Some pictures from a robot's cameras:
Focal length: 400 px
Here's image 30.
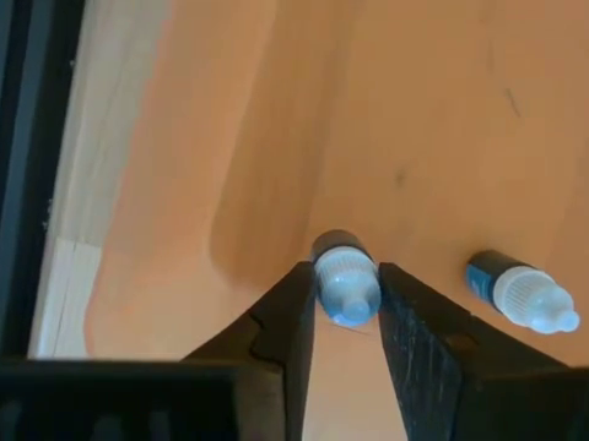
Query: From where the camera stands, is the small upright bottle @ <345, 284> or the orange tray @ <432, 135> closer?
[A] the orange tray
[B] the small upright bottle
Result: B
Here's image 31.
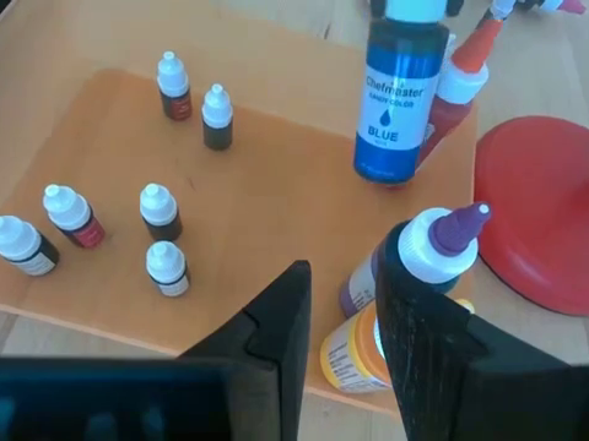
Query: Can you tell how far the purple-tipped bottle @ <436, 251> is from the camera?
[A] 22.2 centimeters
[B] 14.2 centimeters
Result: B
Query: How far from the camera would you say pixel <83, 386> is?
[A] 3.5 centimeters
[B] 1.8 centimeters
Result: A
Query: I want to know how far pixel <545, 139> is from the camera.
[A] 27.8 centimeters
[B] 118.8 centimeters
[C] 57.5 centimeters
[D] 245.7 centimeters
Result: A
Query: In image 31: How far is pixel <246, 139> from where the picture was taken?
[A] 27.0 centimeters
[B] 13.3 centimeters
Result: A
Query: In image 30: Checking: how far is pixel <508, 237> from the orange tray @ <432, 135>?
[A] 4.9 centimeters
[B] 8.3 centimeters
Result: A
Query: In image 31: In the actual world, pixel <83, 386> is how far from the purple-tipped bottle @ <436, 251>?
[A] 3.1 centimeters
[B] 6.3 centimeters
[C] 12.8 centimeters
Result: C
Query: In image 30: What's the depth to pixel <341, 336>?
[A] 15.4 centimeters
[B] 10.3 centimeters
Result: A
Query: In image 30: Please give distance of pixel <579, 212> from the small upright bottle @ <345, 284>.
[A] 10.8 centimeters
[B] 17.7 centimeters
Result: A
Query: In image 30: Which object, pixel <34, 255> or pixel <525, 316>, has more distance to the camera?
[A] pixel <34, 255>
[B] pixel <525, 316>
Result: A
